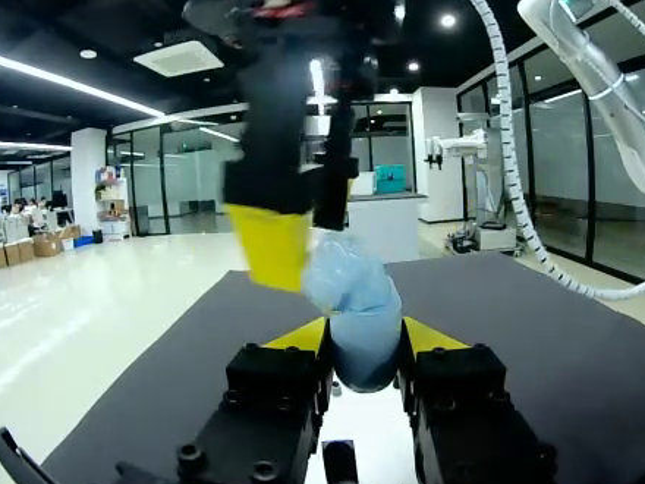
Say the depth of point x=569, y=203. No need to be exact. Write numbers in words.

Two hundred thirty-eight centimetres.

i need the depth for point x=342, y=200
No need to be exact. Write numbers in words.

Nineteen centimetres.

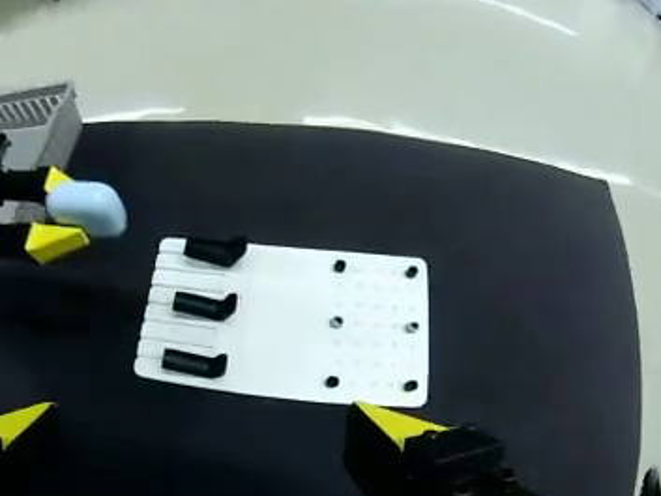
Say the depth of point x=405, y=287. No need to be exact. Write numbers in words.

Forty-two centimetres.

i need the depth for the basket at x=6, y=124
No need to be exact. Write numbers in words.

Forty-six centimetres.

